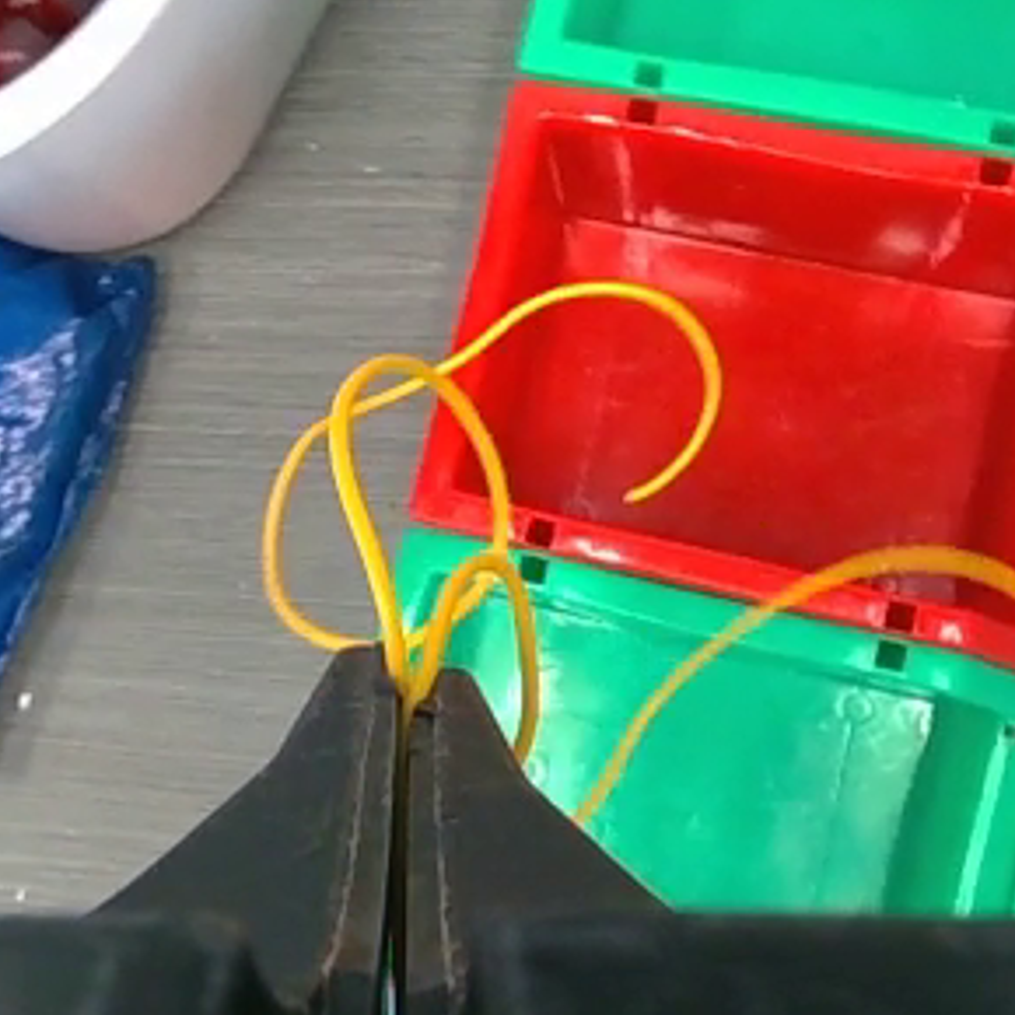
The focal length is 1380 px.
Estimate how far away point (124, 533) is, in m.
0.444
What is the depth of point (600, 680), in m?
0.410
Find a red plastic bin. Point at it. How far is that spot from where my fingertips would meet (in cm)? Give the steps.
Where the fingertips would meet: at (403, 686), depth ≈ 14.9 cm
Red plastic bin: at (925, 313), depth ≈ 40.6 cm
Ahead = object depth − fingertip depth = 40.6 − 14.9 = 25.7 cm
Right of the fingertips ≈ 15.0 cm
Down from the fingertips ≈ -7.9 cm
Straight-line distance = √(ahead² + right² + down²) = √(25.7² + 15.0² + (-7.9)²) = 30.8 cm
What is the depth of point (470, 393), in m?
0.357
